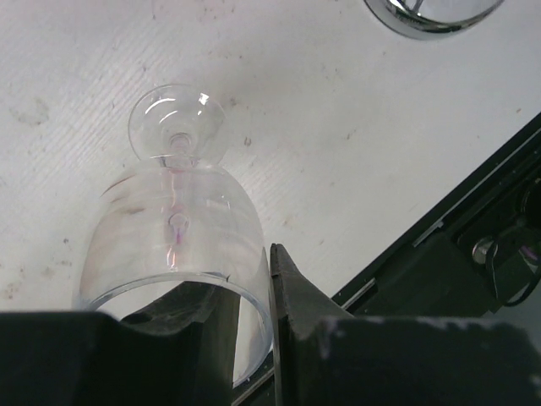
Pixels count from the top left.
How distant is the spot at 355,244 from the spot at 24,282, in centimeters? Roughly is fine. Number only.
30
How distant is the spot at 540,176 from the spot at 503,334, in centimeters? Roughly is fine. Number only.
41
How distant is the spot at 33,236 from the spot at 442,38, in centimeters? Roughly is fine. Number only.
38
